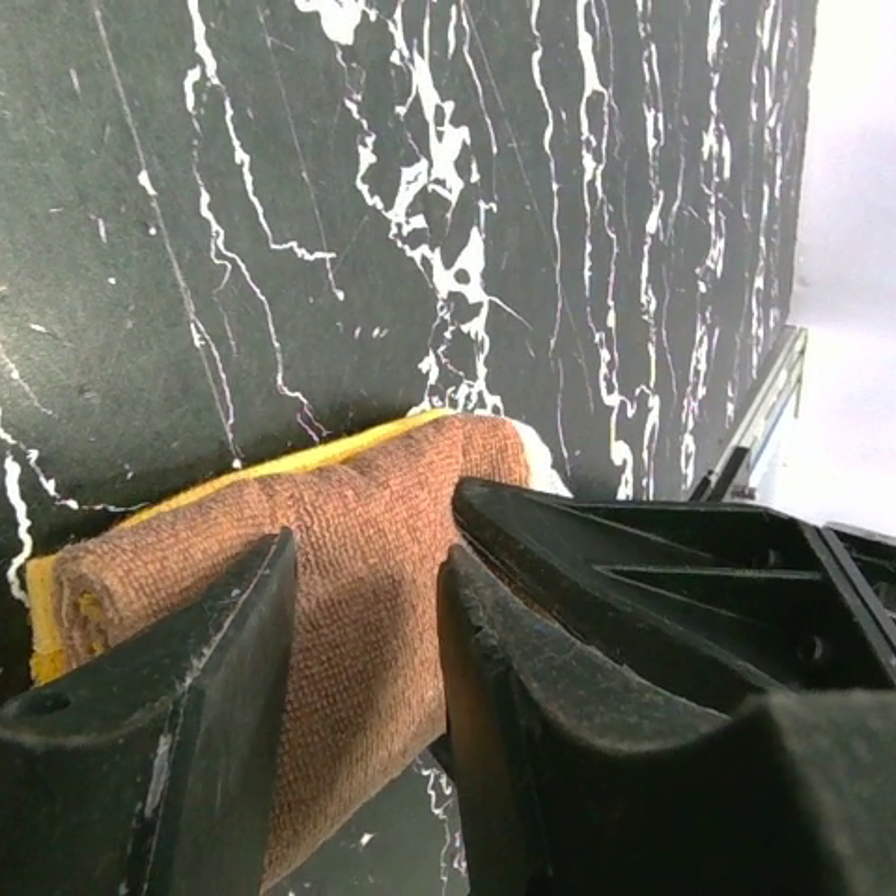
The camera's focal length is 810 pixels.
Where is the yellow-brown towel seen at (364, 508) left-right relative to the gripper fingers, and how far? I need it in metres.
0.001 right
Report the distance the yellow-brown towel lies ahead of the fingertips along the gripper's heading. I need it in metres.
0.013
